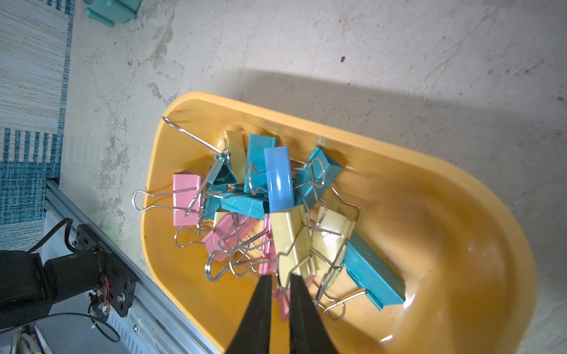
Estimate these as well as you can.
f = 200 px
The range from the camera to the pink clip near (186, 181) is 0.19 m.
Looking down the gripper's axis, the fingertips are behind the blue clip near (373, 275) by 0.03 m.
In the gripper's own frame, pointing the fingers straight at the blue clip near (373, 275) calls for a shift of 0.06 m right and 0.03 m down.
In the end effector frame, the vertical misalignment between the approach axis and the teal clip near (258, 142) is 0.03 m up.
